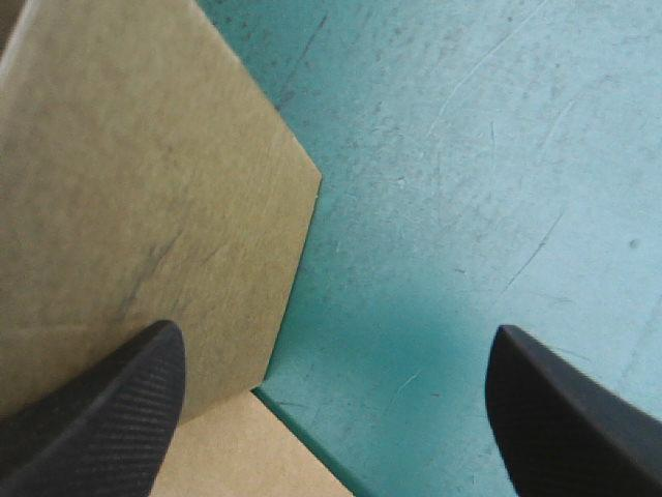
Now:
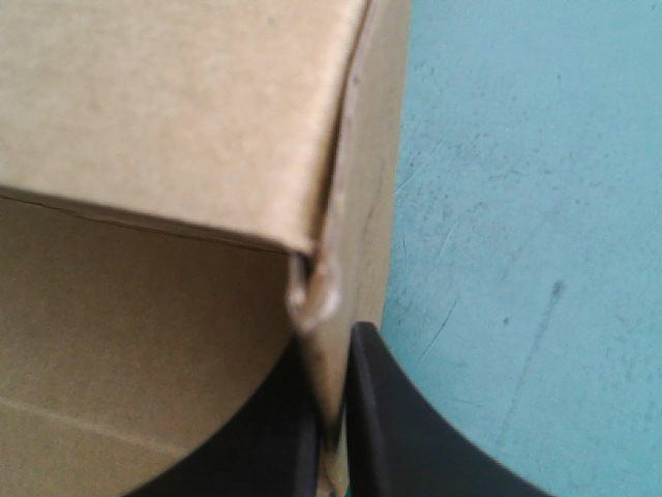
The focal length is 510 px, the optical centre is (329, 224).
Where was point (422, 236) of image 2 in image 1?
[519, 121]
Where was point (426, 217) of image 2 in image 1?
[527, 95]
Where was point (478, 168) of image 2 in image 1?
[609, 24]
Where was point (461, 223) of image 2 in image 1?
[578, 103]
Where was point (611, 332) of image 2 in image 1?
out of view
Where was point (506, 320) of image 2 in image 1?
[634, 242]
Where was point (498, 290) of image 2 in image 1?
[625, 200]
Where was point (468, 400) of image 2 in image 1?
[570, 347]
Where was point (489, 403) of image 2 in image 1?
[601, 353]
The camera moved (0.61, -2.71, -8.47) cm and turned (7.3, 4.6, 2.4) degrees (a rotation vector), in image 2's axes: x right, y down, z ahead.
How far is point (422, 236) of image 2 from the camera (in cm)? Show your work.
Match in image 1: (519, 121)
Lens distortion: small
With the camera's turn undone = (519, 121) rotated by (-7.3, -4.6, -2.4) degrees = (468, 182)
Disparity in y = 182 - 236 = -54 px
Pixels from centre = 182 - 224 = -42 px
Depth = (focal length × move down - pixels from centre × move ahead) / disparity = (510 × (-2.71) - (-42) × (-8.47)) / (-54) = (-1382.1 - 355.74) / (-54) = -1737.84 / (-54) = 32.2 cm
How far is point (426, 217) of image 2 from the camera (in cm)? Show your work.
Match in image 1: (527, 95)
Lens distortion: small
With the camera's turn undone = (527, 95) rotated by (-7.3, -4.6, -2.4) degrees = (473, 158)
Disparity in y = 158 - 217 = -59 px
Pixels from centre = 158 - 224 = -66 px
Depth = (focal length × move down - pixels from centre × move ahead) / disparity = (510 × (-2.71) - (-66) × (-8.47)) / (-59) = (-1382.1 - 559.02) / (-59) = -1941.12 / (-59) = 32.9 cm
